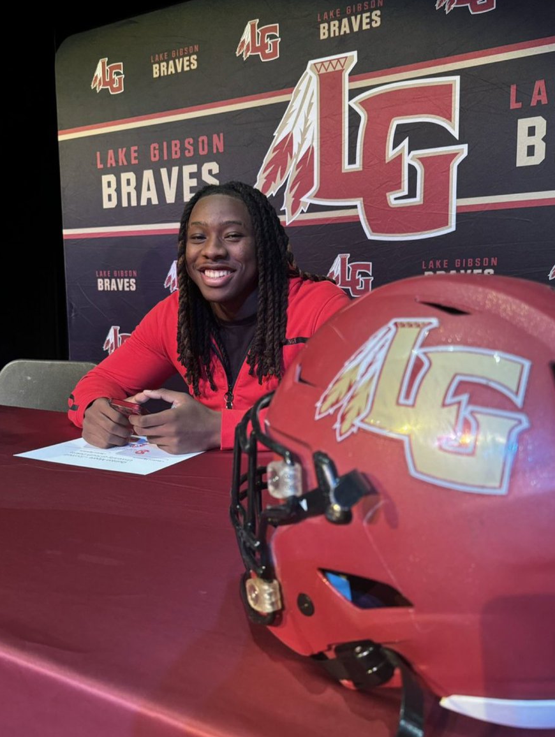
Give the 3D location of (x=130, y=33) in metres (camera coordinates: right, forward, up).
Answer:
(-0.63, 2.32, 1.43)

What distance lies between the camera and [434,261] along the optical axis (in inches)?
73.2

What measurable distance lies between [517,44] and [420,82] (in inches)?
11.5

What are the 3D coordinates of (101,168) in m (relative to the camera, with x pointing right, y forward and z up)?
(-0.81, 2.51, 0.92)

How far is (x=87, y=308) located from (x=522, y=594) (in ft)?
8.43

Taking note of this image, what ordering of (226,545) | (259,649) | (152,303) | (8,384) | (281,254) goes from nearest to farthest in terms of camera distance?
(259,649)
(226,545)
(281,254)
(8,384)
(152,303)

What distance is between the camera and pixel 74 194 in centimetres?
261

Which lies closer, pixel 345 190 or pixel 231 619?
pixel 231 619

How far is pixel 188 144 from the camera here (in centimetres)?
225

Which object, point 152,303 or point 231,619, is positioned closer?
point 231,619

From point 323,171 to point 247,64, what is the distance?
1.73ft

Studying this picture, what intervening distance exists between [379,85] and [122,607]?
6.05ft

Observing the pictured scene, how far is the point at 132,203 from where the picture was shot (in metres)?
2.43

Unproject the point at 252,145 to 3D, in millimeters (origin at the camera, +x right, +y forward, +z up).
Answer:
(-95, 2100, 864)

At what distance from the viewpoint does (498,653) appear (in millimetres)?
352

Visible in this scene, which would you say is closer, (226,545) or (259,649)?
(259,649)

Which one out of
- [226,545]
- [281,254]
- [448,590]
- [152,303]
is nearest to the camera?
[448,590]

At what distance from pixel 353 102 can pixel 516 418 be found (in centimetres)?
181

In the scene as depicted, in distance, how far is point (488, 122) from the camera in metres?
1.70

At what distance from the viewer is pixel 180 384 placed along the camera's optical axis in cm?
232

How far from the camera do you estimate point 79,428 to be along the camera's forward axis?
48.1 inches

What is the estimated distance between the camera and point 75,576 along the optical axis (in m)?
0.55

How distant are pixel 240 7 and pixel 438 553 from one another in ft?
7.45
